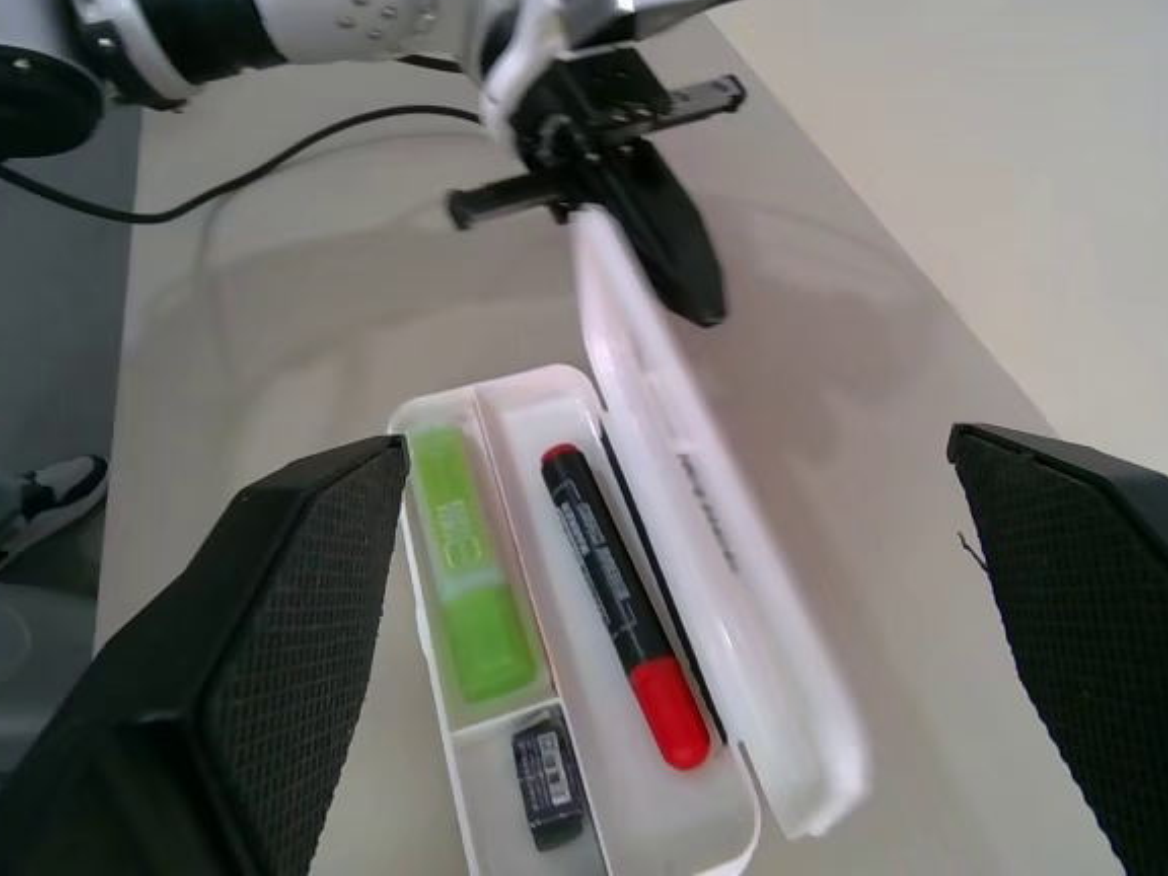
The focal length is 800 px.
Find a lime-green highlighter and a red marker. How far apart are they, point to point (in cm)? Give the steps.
Lime-green highlighter: at (491, 653), depth ~ 26.4 cm
Red marker: at (662, 692), depth ~ 24.8 cm
Gap in the image plane ~ 5.6 cm
Depth gap = 26.4 - 24.8 = 1.6 cm
Distance = sqrt(gap in the image plane**2 + depth gap**2) = sqrt(5.6**2 + 1.6**2) = 5.8 cm
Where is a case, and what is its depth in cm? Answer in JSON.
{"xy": [690, 826], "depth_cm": 25.0}
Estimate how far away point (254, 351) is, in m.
0.358
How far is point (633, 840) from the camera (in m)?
0.249
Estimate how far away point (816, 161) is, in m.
0.472
